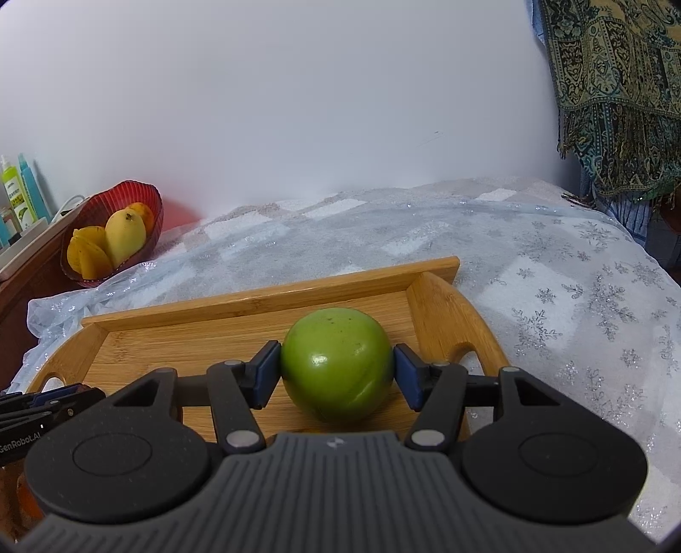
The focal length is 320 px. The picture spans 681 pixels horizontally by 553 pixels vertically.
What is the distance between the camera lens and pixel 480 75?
40.6 cm

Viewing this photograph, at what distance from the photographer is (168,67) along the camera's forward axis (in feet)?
1.348

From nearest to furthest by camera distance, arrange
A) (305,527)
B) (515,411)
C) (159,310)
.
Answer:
1. (305,527)
2. (515,411)
3. (159,310)

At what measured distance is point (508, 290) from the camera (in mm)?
222

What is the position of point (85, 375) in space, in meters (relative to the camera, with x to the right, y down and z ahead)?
(-0.242, 0.099, 0.220)

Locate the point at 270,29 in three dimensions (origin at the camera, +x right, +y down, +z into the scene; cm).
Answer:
(-10.5, -38.2, 38.4)

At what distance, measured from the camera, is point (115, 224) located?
14.99 inches

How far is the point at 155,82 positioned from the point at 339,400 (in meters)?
0.595

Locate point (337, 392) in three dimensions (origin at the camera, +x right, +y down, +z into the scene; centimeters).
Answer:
(0.0, 4.7, 11.8)

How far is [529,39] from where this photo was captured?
35.0 cm

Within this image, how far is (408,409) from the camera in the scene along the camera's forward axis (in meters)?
0.154

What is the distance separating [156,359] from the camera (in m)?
0.224

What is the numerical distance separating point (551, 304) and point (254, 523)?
0.779 ft

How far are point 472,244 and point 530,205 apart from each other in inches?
4.87

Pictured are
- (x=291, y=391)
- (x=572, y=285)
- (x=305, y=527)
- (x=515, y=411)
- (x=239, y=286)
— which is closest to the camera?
(x=305, y=527)

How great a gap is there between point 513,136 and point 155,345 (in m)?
0.596

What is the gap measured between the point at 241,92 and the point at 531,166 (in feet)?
1.724

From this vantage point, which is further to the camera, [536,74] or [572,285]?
[536,74]

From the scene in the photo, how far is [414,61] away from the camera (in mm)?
407

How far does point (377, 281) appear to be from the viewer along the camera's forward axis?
0.754 ft

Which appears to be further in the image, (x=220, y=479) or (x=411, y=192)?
(x=411, y=192)

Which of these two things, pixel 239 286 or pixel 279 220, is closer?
pixel 239 286

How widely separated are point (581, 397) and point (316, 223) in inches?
13.65
